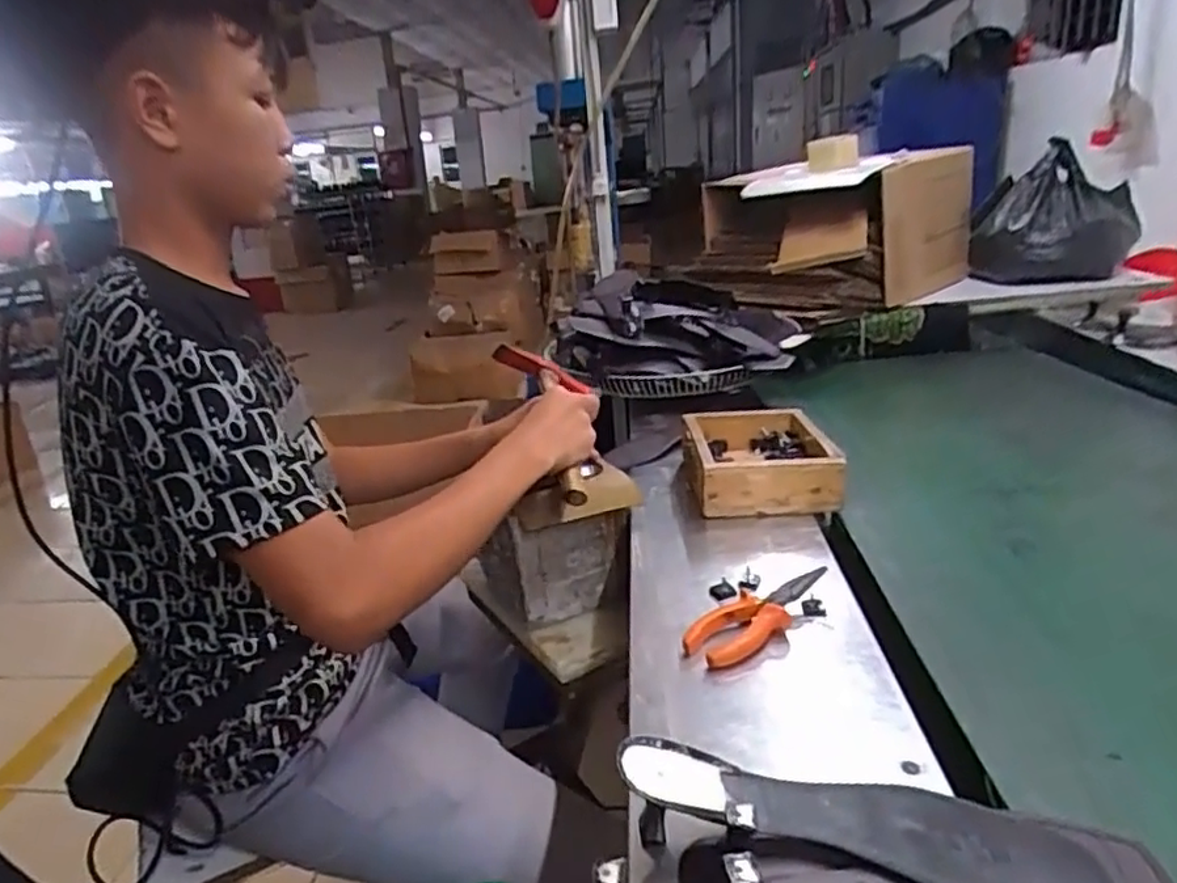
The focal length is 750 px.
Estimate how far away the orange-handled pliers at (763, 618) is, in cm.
64.4
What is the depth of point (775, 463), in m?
0.876
